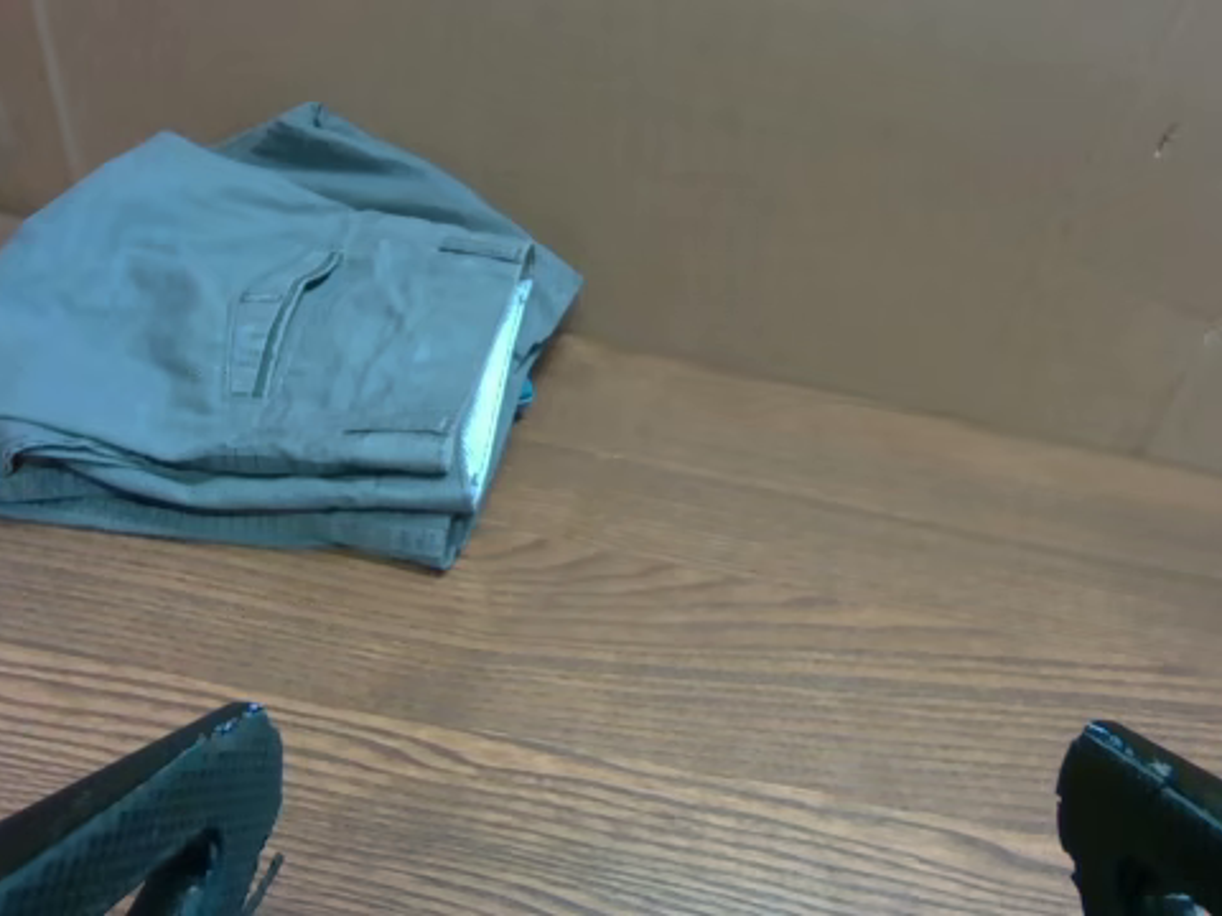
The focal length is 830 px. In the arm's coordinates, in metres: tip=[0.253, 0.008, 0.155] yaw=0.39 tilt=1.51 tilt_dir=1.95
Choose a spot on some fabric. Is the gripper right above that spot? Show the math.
Fabric: at (225, 365)
Spot straight below the gripper: below the image
Offset right in the image ≈ -0.187 m
Offset up in the image ≈ 0.282 m
Image right, in the arm's axes = (cos(yaw), sin(yaw)) = (cos(0.39), sin(0.39)) = (0.925, 0.380)
Image up, in the arm's axes = (-sin(yaw), cos(yaw)) = (-0.380, 0.925)
Move = offset right × image right + offset up × image up = -0.187 × (0.925, 0.380) + 0.282 × (-0.380, 0.925) = (-0.280, 0.190) m
Target = tip + move = (0.253, 0.008) + (-0.280, 0.190) = (-0.027, 0.198) m
Distance to move = √((-0.280)² + 0.190²) = 0.338 m
Lined up (within 0.02 m)? 0.338 ≥ 0.02, so no
